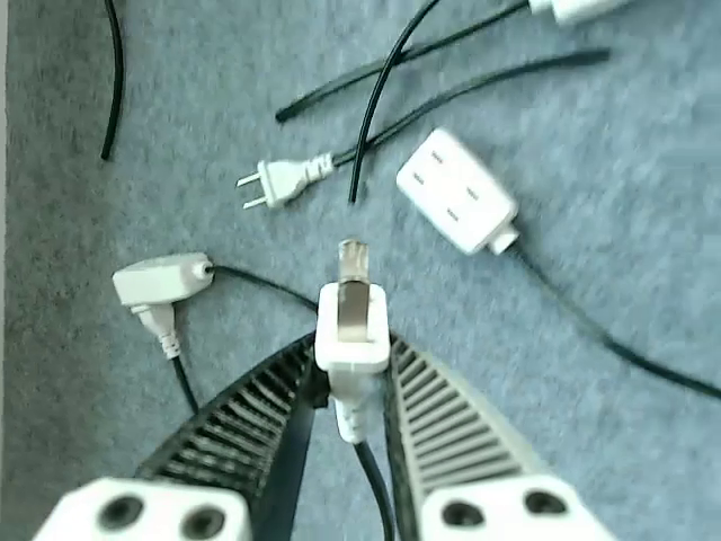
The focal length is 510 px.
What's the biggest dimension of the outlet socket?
59 mm
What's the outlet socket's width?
32 mm
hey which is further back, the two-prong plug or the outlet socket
the outlet socket
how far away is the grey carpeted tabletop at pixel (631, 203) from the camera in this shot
208 mm
